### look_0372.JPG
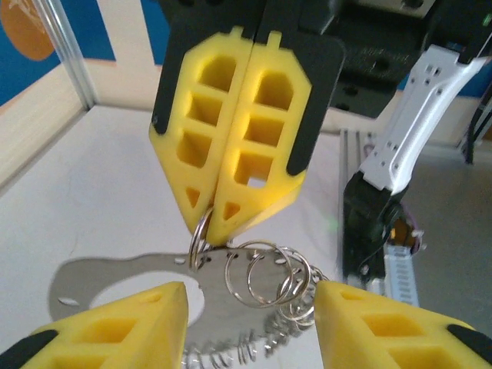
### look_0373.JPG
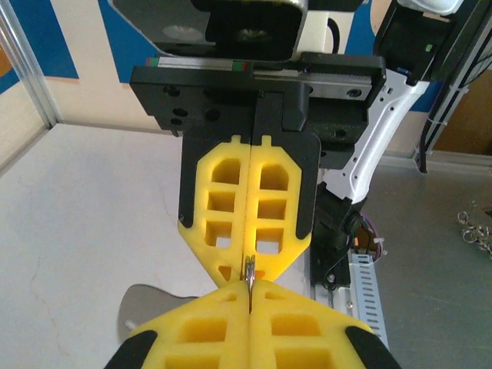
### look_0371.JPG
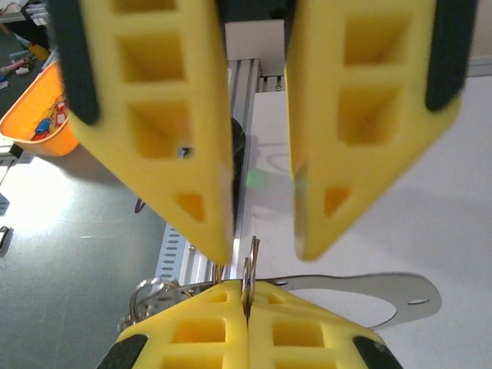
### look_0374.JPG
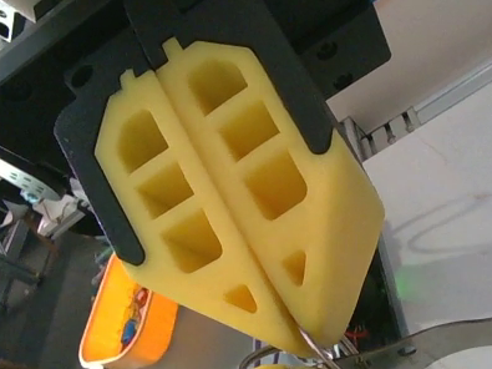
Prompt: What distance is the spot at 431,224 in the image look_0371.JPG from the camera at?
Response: 18 in

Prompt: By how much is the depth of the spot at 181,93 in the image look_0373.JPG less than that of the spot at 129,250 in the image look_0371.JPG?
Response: 16 in

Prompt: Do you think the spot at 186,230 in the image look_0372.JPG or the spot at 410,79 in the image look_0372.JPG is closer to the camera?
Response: The spot at 410,79 in the image look_0372.JPG

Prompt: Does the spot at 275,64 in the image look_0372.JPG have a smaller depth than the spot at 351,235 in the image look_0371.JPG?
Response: Yes

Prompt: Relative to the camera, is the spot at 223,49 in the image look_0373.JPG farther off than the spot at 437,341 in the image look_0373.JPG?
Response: No

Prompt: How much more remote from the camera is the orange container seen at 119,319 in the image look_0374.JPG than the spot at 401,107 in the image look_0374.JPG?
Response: 6 in

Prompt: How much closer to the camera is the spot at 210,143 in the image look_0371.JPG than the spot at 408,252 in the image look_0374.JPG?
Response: 18 in

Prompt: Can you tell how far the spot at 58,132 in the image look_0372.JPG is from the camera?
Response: 32 in

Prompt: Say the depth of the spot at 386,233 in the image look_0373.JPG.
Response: 24 in

